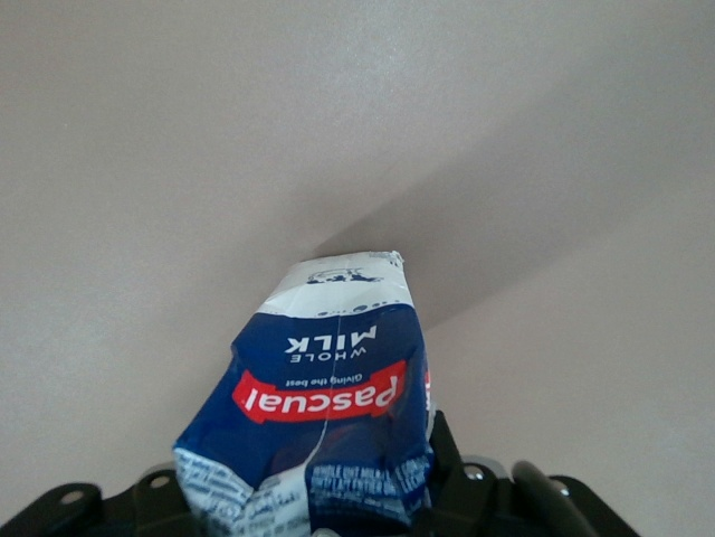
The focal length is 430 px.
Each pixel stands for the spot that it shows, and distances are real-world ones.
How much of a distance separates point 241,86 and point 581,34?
213 millimetres

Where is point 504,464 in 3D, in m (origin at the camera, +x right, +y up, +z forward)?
(0.117, -0.158, 0.348)

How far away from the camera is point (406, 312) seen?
0.18 metres

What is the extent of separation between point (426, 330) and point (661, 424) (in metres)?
0.21

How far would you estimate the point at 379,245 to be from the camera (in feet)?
0.99

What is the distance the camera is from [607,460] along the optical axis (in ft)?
1.14

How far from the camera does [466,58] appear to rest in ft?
0.88

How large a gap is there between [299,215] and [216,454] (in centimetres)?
20.6

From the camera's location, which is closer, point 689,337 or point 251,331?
point 251,331

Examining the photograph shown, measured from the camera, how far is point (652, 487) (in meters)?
0.35

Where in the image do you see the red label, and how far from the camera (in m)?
(318,395), 0.132 m

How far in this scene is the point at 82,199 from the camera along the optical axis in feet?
0.97

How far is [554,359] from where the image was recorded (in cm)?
32.3

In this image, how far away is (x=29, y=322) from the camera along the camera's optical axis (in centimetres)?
32.0

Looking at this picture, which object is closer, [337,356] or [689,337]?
[337,356]

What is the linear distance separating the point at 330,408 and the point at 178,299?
0.740 feet

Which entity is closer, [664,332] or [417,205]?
[417,205]

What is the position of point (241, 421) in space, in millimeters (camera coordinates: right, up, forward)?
(-33, -42, 121)
